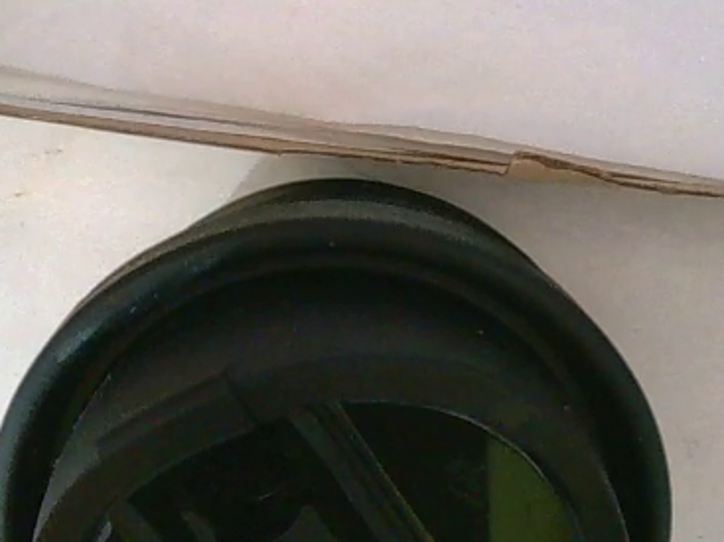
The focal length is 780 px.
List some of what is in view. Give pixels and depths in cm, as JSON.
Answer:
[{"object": "black lid", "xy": [328, 521], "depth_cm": 8.8}]

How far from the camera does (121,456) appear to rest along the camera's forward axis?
8.1 cm

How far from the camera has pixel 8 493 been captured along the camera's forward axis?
0.321 ft

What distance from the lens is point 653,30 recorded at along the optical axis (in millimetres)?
121

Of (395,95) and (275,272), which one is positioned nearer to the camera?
(275,272)

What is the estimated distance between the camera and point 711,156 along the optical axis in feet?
0.388

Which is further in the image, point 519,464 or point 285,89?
point 285,89

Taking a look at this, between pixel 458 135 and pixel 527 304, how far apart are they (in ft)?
0.106

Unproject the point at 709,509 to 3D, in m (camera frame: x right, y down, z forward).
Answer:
(0.071, 0.049, 0.159)

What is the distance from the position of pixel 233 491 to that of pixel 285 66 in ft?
0.221

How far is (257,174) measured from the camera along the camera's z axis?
160 millimetres

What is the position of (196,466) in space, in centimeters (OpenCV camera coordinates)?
(-1.9, 2.2, 8.6)

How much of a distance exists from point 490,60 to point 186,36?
0.158 ft

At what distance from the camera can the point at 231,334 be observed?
0.289 feet

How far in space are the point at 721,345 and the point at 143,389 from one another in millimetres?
119

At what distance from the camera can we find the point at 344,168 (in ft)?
0.518

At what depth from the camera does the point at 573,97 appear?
4.71 inches
